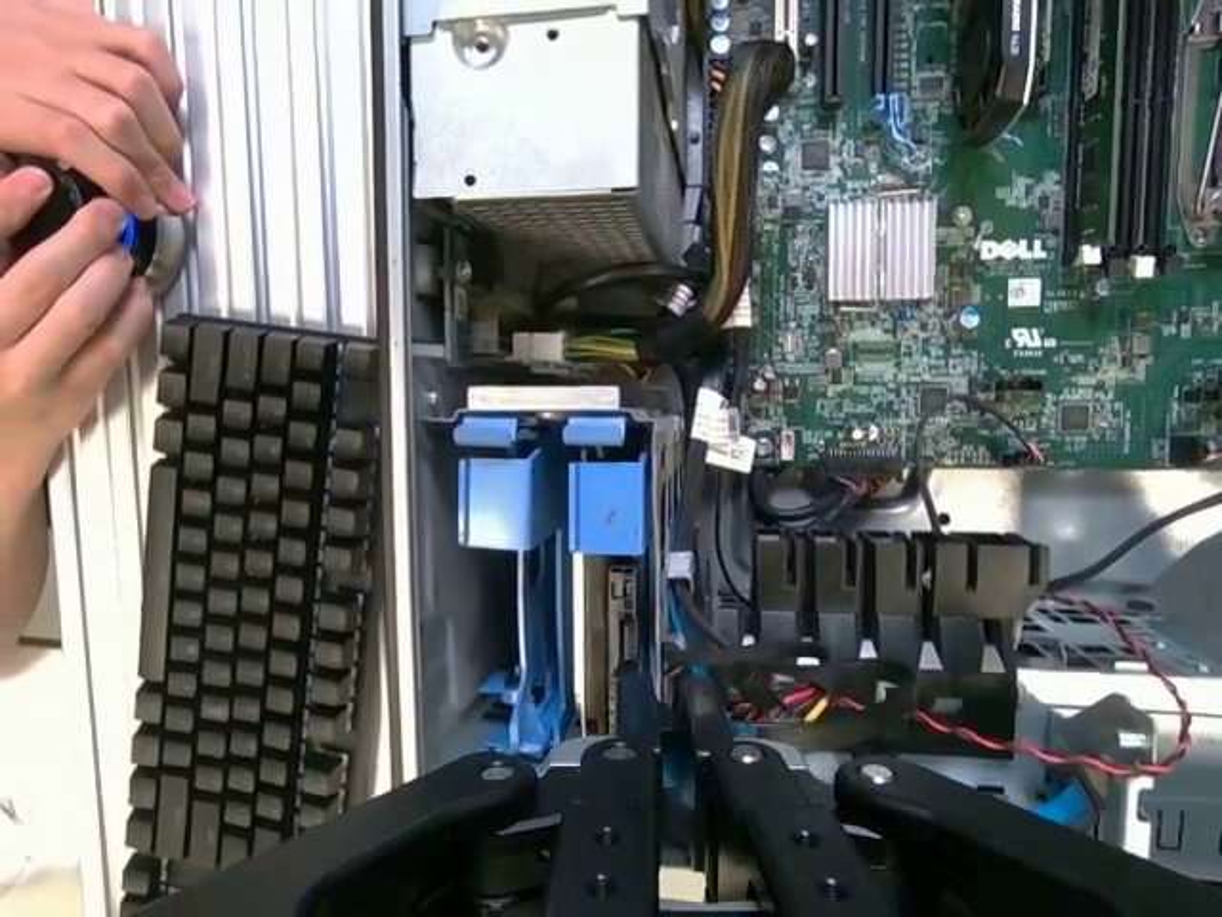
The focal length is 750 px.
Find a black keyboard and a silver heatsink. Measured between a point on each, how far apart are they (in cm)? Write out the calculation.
Black keyboard: at (264, 478), depth ≈ 37.0 cm
Silver heatsink: at (881, 237), depth ≈ 31.9 cm
Offset across the image ≈ 30.5 cm
Depth offset = 37.0 - 31.9 = 5.1 cm
Straight-line distance = √(offset across the image² + depth offset²) = √(30.5² + 5.1²) = 30.9 cm
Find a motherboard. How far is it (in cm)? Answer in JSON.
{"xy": [990, 205], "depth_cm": 31.9}
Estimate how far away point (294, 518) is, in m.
0.37
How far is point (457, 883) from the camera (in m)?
0.10
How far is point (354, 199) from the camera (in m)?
0.39
